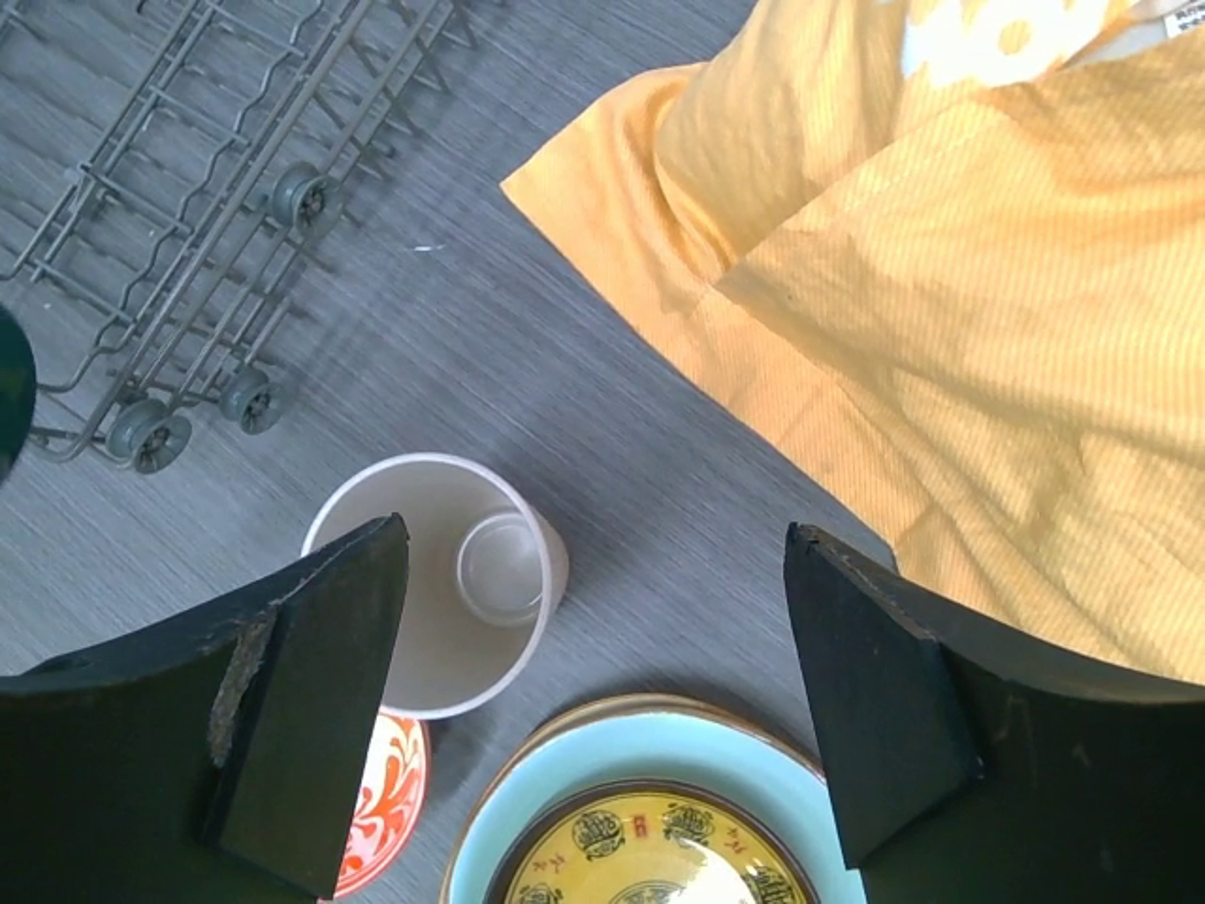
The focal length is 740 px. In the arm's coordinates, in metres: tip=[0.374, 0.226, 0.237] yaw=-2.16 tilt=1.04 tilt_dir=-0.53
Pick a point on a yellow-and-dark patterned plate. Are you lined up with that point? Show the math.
Yellow-and-dark patterned plate: at (626, 842)
Going straight down, the gripper lands at: (643, 561)
Gap right in the image: about -0.007 m
Gap up in the image: about -0.123 m
Image right, in the arm's axes = (cos(yaw), sin(yaw)) = (cos(-2.16), sin(-2.16)) = (-0.556, -0.831)
Image up, in the arm's axes = (-sin(yaw), cos(yaw)) = (0.831, -0.556)
Move = gap right * image right + gap up * image up = -0.007 * (-0.556, -0.831) + (-0.123) * (0.831, -0.556) = (-0.098, 0.074) m
New position = tip + move = (0.374, 0.226) + (-0.098, 0.074) = (0.276, 0.300) m
Length of the move = sqrt((-0.098)^2 + 0.074^2) = 0.123 m
Lined up (within 0.02 m)? 0.123 >= 0.02, so no
